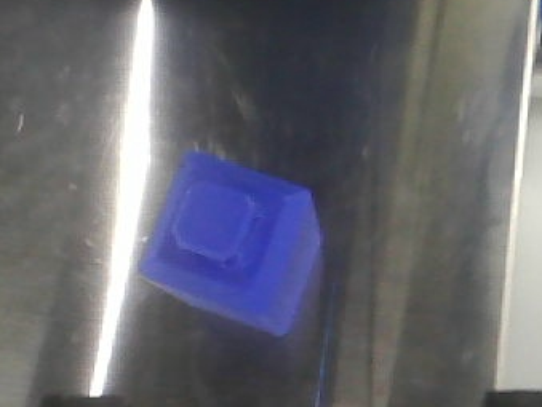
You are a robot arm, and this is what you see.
Input: Camera-to-spot at pixel column 66, row 201 range?
Output: Roughly 32.1 cm
Input: How far is the spot at pixel column 282, row 19 from me, looking through this camera?
Output: Roughly 33.7 cm
Input: Depth to the spot at pixel column 224, row 93, please.
Output: Roughly 32.9 cm
Input: How far from the camera would you say the spot at pixel column 384, row 85 is?
Output: Roughly 32.4 cm
